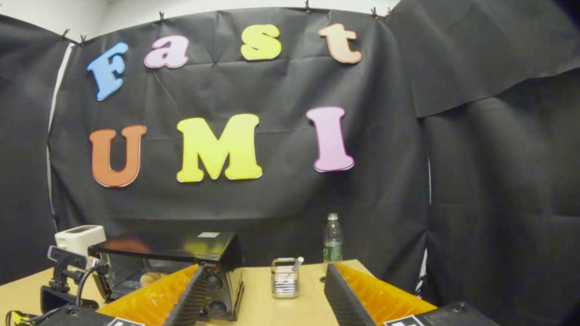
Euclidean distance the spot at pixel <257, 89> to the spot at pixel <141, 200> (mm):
732
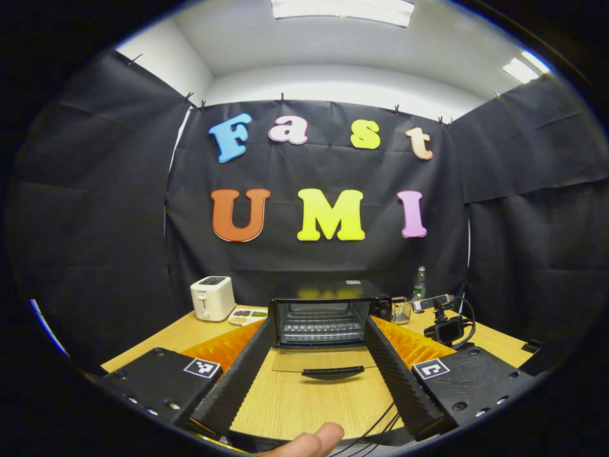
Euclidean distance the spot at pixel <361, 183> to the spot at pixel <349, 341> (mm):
841
